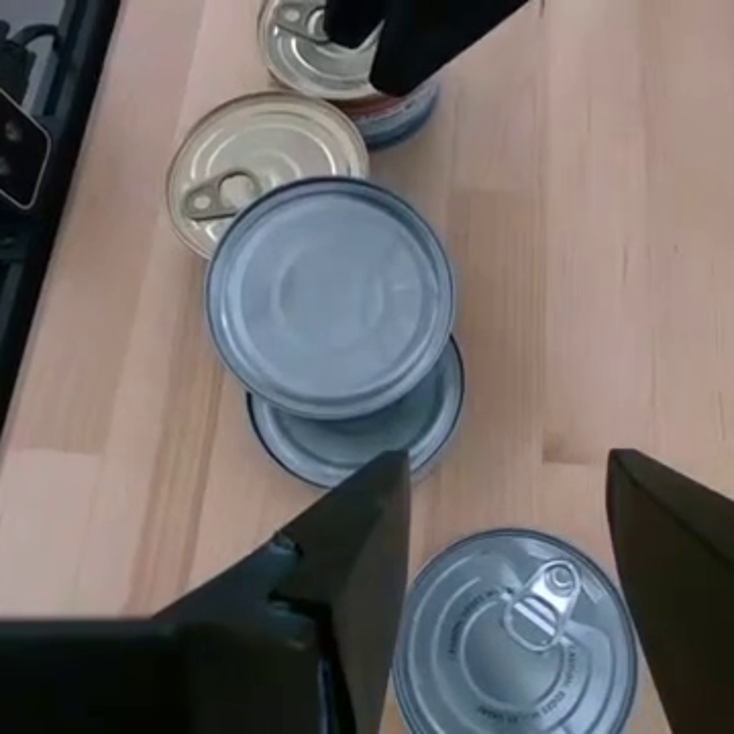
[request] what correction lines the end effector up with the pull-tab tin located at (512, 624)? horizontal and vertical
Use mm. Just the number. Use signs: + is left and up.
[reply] (-15, -113)
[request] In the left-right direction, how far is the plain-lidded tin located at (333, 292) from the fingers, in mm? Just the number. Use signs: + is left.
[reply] +48
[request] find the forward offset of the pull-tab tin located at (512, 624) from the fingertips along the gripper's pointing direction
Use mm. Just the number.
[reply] 92
